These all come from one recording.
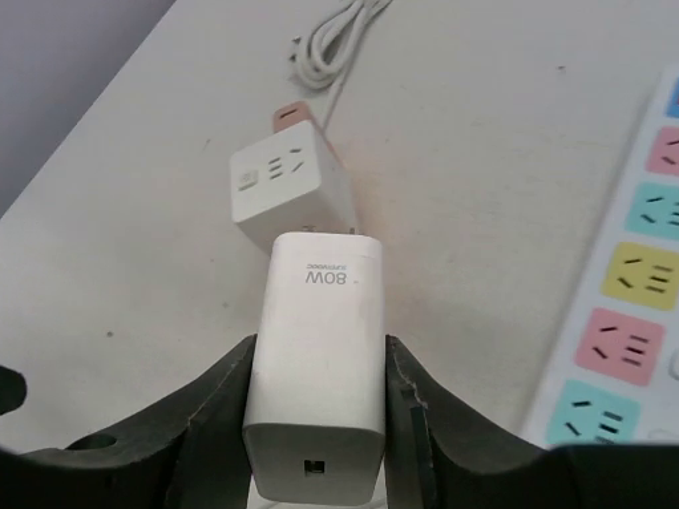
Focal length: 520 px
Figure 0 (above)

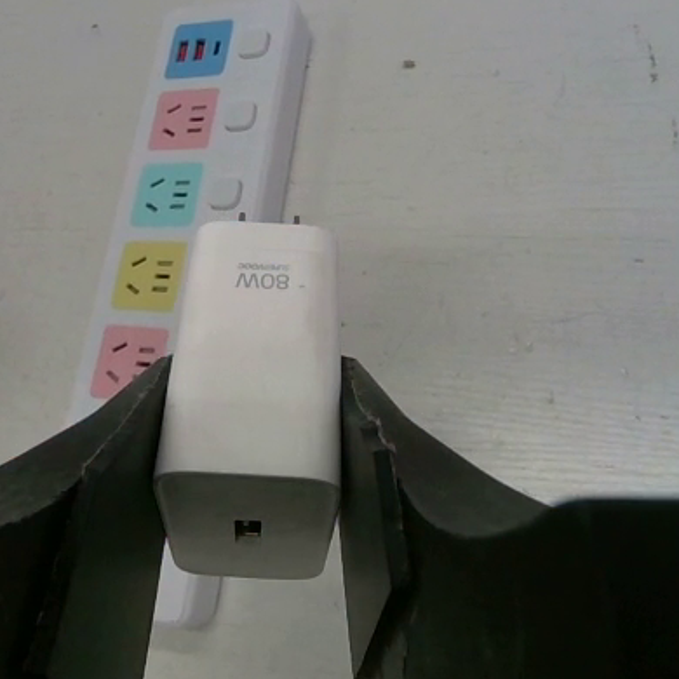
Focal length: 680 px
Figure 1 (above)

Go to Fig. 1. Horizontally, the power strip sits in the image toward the left.
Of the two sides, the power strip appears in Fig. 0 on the right.
